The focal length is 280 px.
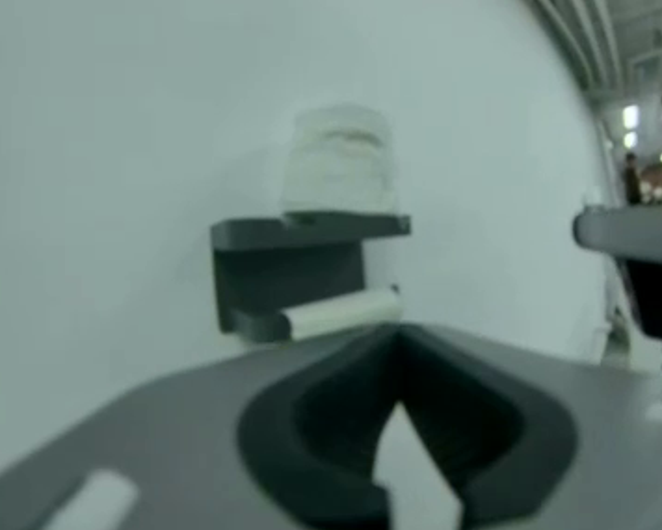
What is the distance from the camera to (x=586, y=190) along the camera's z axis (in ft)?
3.947

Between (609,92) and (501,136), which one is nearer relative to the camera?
(501,136)

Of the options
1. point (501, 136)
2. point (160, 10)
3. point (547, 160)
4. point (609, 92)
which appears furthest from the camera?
point (609, 92)

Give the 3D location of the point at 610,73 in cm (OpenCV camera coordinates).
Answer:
(281.9, -179.9, 148.7)

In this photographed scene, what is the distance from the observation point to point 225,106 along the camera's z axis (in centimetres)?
25.1

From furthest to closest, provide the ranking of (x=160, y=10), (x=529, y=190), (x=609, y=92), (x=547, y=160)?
1. (x=609, y=92)
2. (x=547, y=160)
3. (x=529, y=190)
4. (x=160, y=10)

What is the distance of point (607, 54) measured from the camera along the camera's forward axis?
1.280 metres

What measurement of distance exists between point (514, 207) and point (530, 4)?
1.693m

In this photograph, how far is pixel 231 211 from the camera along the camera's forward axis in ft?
0.875

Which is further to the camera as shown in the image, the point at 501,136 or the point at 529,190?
the point at 529,190

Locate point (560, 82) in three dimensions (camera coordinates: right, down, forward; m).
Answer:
(1.403, -1.068, 1.101)

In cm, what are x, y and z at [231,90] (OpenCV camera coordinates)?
(-11.1, -17.0, 25.2)

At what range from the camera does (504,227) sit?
54.5 centimetres

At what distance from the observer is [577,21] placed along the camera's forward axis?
100.0cm

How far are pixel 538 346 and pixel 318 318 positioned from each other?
2.443ft

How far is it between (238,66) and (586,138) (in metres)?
2.511

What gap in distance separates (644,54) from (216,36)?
3808mm

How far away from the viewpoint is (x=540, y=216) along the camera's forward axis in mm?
686

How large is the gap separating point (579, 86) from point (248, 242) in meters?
3.255

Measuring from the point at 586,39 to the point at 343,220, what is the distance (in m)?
2.748

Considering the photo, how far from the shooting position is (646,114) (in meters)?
1.996

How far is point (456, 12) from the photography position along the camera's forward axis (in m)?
0.470

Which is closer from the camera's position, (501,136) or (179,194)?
(179,194)
